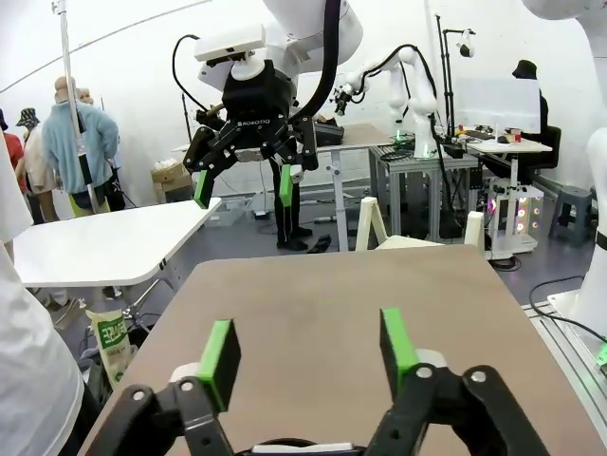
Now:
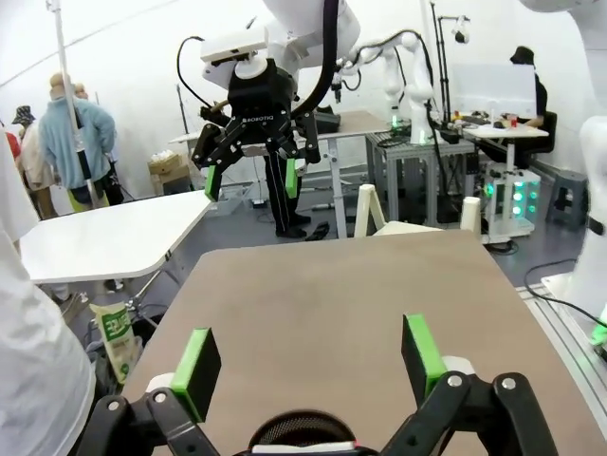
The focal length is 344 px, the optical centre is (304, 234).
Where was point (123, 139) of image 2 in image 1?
[127, 145]
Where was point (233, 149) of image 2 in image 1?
[227, 154]
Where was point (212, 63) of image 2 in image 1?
[208, 63]
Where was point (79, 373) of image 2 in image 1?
[66, 381]
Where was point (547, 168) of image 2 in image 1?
[550, 184]
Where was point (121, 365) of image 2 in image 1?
[116, 373]
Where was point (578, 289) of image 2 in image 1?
[583, 306]
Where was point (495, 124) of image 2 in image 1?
[499, 139]
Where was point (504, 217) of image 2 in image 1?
[507, 233]
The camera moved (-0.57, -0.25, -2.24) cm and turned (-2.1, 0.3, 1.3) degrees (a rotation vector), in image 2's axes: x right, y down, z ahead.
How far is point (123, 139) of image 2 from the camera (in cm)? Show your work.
Same point in image 1: (127, 145)
Lens distortion: too large to triangulate
Depth by eye ≈ 394.1 cm
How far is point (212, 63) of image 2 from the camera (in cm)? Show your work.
Same point in image 1: (208, 63)
Lens distortion: too large to triangulate
Depth by eye ≈ 35.7 cm
